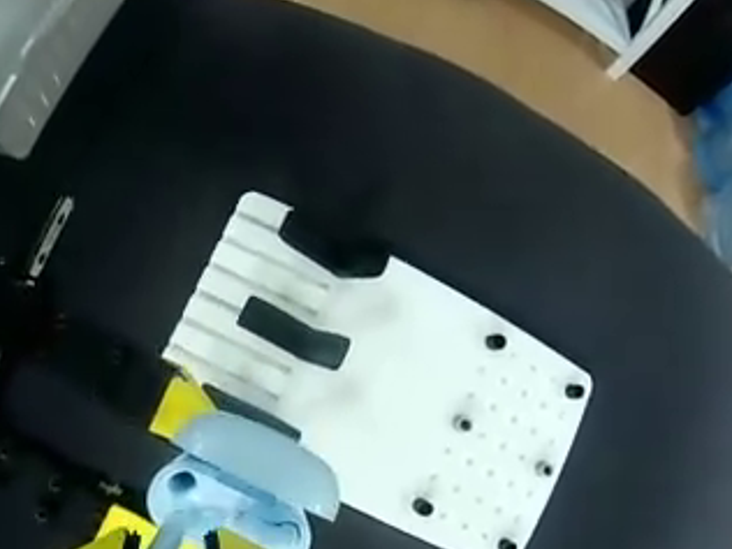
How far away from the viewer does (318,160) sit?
1.134ft

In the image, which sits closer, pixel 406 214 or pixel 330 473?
pixel 330 473

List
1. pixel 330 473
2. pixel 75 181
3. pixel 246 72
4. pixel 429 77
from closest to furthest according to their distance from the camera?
1. pixel 330 473
2. pixel 75 181
3. pixel 246 72
4. pixel 429 77

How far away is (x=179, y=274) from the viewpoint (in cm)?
30.6

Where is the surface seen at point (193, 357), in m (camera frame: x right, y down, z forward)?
(-0.107, 0.052, 0.290)

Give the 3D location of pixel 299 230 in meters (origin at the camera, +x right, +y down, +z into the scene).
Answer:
(-0.039, -0.027, 0.297)

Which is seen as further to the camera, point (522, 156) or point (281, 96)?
point (522, 156)

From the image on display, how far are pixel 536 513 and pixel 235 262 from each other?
282 millimetres

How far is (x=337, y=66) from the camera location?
0.370 metres

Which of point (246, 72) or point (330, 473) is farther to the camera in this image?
point (246, 72)

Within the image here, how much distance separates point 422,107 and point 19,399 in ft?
1.216

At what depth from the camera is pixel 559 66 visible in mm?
1432

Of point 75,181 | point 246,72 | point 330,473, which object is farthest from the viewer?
point 246,72

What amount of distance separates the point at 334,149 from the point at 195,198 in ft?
0.348

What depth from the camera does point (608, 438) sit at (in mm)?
354

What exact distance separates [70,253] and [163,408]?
0.227m

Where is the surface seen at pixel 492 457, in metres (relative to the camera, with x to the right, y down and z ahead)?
(0.095, 0.120, 0.321)

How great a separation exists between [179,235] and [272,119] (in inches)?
4.39

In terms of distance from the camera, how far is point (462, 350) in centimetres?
33.1

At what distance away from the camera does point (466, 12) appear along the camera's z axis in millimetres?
1402

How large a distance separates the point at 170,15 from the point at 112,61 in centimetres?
6.7

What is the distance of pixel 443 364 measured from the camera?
12.81 inches

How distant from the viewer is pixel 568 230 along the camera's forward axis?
382mm
